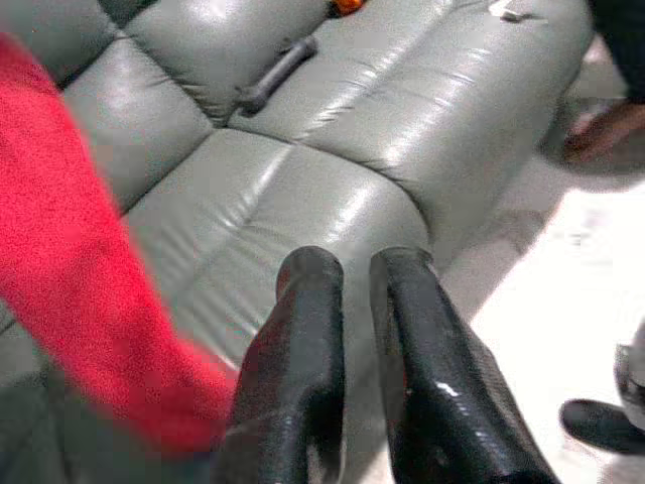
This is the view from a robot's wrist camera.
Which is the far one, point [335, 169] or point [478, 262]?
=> point [478, 262]
